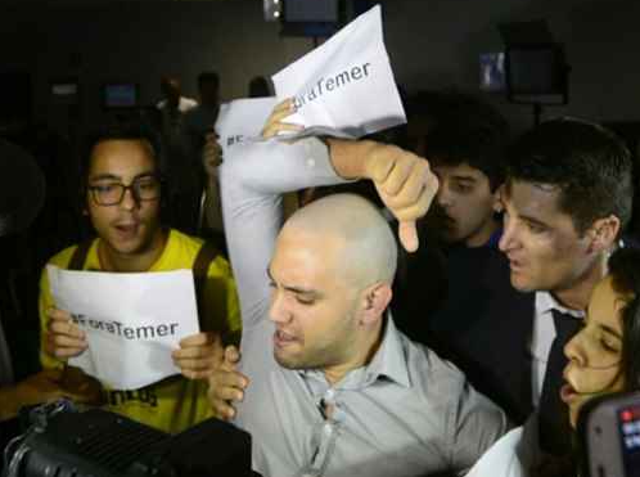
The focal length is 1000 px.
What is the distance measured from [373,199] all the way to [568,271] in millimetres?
411

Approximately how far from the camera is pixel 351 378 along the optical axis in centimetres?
154

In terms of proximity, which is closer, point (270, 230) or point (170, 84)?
point (270, 230)

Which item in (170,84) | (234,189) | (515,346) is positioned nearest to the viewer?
(234,189)

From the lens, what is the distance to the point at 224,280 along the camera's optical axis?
6.54 feet

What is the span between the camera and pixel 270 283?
168 centimetres

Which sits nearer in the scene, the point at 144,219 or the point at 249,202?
the point at 249,202

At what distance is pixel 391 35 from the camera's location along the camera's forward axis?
883cm

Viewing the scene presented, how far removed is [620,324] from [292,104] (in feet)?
1.81

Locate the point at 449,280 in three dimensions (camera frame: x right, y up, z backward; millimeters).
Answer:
(279, -92, -2163)

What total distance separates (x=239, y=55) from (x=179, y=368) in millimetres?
8225

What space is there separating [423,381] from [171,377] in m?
0.54

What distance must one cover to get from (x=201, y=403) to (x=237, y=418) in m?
0.32

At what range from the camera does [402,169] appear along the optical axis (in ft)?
4.06

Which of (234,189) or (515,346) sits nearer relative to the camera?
(234,189)

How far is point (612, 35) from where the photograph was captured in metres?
7.79

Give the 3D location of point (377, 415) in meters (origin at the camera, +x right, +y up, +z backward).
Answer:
(0.09, -0.27, -1.51)

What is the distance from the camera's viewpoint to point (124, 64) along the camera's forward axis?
10265 mm

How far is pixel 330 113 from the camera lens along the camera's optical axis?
141 centimetres

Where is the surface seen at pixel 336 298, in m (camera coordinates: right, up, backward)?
(0.02, -0.09, -1.53)

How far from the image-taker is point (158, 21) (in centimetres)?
997

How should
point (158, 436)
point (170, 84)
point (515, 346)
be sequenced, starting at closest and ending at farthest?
point (158, 436) → point (515, 346) → point (170, 84)

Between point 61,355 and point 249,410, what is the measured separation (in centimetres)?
43
